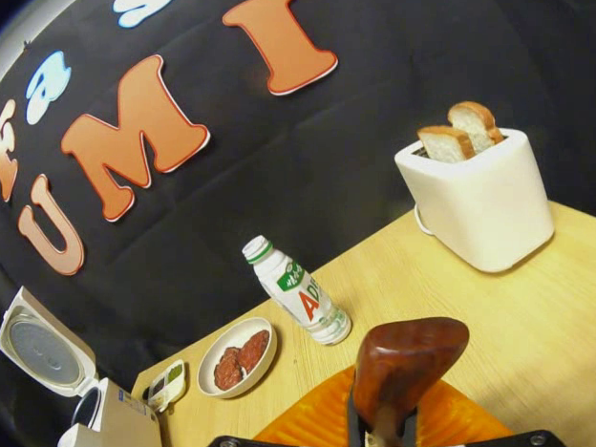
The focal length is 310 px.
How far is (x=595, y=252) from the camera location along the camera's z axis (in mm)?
216

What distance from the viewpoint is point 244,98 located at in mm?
603

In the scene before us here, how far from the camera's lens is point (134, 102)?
590 millimetres

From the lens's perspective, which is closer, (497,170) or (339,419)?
(339,419)

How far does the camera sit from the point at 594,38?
0.265 meters

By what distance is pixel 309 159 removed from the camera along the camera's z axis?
0.645 m

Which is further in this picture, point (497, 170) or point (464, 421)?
point (497, 170)

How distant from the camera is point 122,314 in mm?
747

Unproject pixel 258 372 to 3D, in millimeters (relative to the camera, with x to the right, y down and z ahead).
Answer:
(-74, 253, 419)

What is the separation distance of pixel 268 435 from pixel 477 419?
72mm

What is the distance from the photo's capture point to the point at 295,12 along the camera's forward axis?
531mm

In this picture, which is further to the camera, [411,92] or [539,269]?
[411,92]

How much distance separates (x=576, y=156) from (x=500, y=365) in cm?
66.6

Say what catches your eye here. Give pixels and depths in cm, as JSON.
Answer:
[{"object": "dark brown wooden spoon", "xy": [402, 363], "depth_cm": 6.9}]

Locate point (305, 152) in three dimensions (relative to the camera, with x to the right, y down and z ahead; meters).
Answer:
(0.011, -0.171, 0.640)

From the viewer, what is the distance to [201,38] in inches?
21.71

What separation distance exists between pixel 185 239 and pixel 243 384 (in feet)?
1.362

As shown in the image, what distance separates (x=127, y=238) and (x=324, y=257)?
50.6 cm
